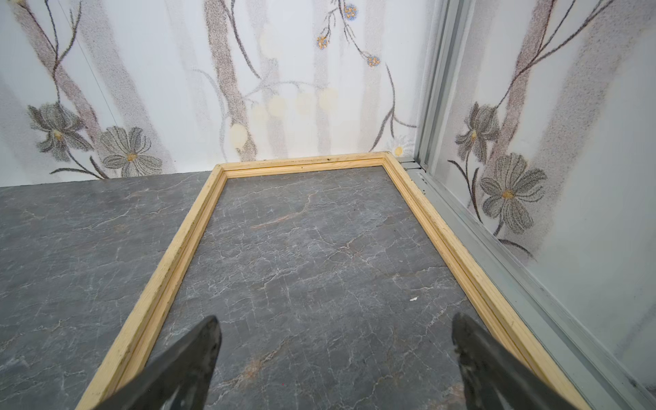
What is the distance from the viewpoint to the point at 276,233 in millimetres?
311

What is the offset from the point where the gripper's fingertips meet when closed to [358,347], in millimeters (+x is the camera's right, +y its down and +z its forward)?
(21, 71, 106)

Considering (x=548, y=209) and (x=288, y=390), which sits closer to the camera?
(x=288, y=390)

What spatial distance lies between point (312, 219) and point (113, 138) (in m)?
0.415

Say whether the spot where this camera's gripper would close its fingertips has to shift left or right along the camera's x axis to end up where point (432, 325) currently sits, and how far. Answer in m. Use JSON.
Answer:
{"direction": "right", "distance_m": 0.090}

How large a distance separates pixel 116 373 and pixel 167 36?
1.419 ft

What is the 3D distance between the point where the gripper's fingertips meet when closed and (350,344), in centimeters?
12.9

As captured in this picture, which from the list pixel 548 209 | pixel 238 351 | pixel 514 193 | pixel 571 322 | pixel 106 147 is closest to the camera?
pixel 238 351

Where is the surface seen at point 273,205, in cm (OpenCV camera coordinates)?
(-9.6, 1.2, 36.2)

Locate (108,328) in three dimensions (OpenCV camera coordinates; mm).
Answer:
(-211, 115, 215)

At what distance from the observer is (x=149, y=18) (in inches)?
14.22

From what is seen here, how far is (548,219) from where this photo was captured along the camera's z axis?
0.284m

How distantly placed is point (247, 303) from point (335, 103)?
372 millimetres

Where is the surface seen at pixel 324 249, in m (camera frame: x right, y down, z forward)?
(-0.014, 0.061, 0.290)

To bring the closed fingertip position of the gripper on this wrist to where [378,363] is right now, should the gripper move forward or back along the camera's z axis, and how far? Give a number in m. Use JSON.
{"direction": "forward", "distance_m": 0.096}

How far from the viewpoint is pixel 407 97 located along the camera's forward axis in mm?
482

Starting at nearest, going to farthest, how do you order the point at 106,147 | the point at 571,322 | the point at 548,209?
1. the point at 571,322
2. the point at 548,209
3. the point at 106,147

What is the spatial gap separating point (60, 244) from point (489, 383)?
1.509 ft

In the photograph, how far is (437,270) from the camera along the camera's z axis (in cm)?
26.5

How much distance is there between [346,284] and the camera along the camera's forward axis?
24.9 centimetres

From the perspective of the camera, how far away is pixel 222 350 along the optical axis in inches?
7.81

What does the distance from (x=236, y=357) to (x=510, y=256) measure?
0.351 meters

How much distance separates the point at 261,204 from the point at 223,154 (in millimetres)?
184

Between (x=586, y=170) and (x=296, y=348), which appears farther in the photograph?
(x=586, y=170)

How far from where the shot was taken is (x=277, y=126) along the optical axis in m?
0.469

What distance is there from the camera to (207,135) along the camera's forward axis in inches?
17.89
